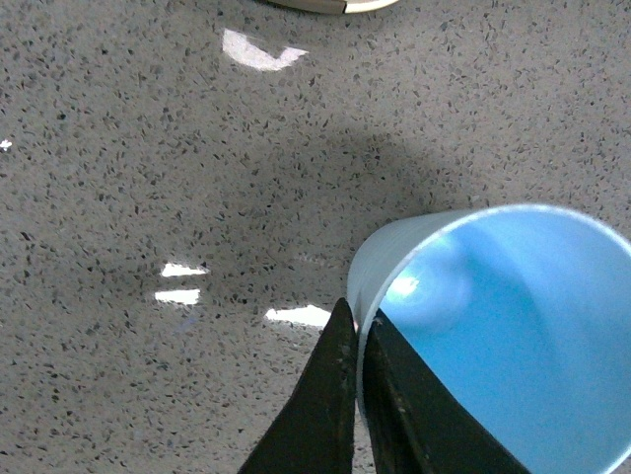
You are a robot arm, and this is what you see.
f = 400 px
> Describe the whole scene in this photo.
A light blue cup is at the right of a shiny grey speckled surface, with dark gripper fingers at its rim. Bright reflections of light show on the surface. Part of a curved object with a pale edge is cut off at the top of the photo.
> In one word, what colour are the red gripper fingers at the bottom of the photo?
Black
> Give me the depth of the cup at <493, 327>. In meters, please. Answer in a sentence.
From the lens, the cup at <493, 327> is about 0.152 metres away.
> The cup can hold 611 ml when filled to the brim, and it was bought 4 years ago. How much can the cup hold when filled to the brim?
611 ml
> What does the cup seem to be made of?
It seems to be made of plastic.
